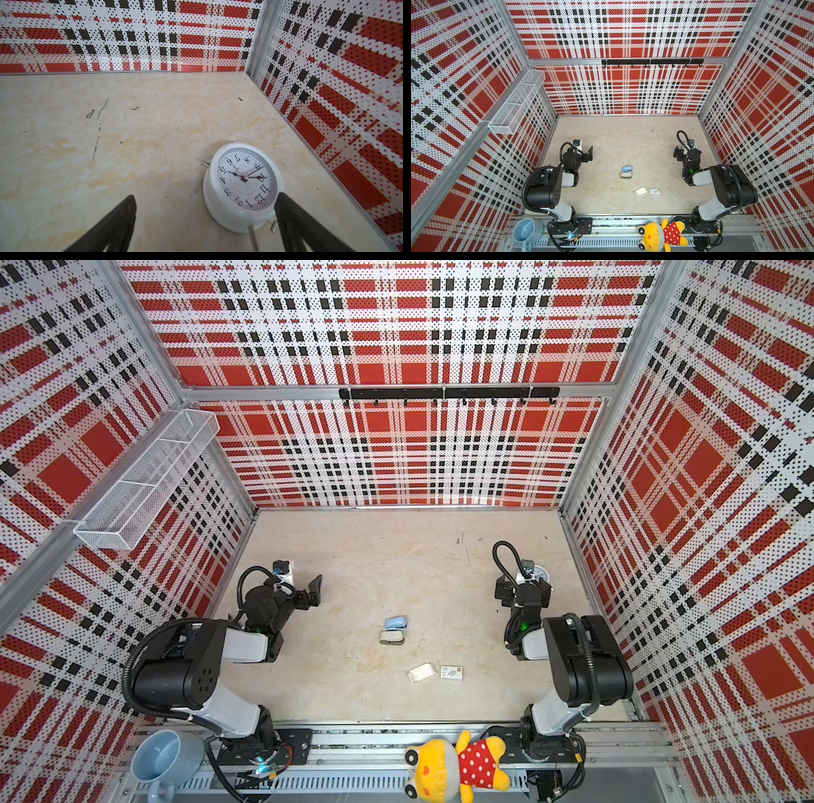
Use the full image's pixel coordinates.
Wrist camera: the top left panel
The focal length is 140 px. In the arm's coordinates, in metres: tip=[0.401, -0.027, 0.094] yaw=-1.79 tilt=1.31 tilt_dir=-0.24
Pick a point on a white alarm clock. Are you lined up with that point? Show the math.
White alarm clock: at (242, 185)
Going straight down, the gripper lands at: (195, 236)
Error right in the picture ≈ 0.047 m
Error up in the picture ≈ 0.035 m
Picture right, in the arm's axes = (cos(yaw), sin(yaw)) = (cos(-1.79), sin(-1.79)) = (-0.217, -0.976)
Picture up, in the arm's axes = (-sin(yaw), cos(yaw)) = (0.976, -0.217)
Move = error right × picture right + error up × picture up = 0.047 × (-0.217, -0.976) + 0.035 × (0.976, -0.217) = (0.024, -0.053) m
New position = tip + move = (0.401, -0.027) + (0.024, -0.053) = (0.425, -0.080) m
Distance to move = √(0.024² + (-0.053)²) = 0.058 m
Lined up (within 0.02 m)? 0.058 ≥ 0.02, so no
